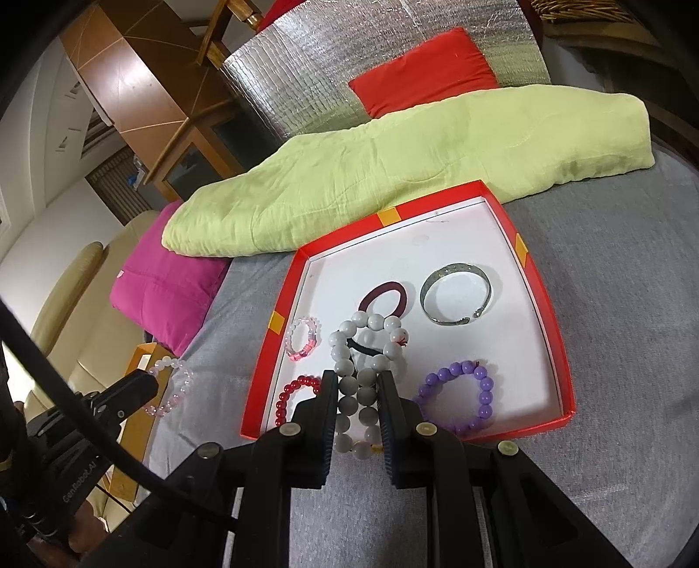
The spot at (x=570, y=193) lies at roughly 22 cm from the camera.
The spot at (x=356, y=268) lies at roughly 32 cm from the camera.
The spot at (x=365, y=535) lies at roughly 13 cm from the camera.
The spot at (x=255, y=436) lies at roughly 22 cm from the camera.
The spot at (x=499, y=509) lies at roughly 5 cm from the camera.
